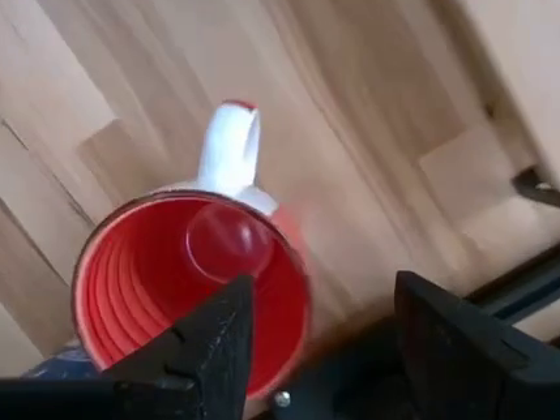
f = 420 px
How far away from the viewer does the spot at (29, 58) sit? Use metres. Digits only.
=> 0.240
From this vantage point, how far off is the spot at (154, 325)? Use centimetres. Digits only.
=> 18.9
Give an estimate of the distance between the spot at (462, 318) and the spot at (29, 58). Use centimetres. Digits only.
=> 26.1
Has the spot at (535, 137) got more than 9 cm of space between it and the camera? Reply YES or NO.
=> YES
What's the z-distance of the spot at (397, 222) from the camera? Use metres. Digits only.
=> 0.250
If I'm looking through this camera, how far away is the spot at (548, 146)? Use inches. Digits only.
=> 7.7
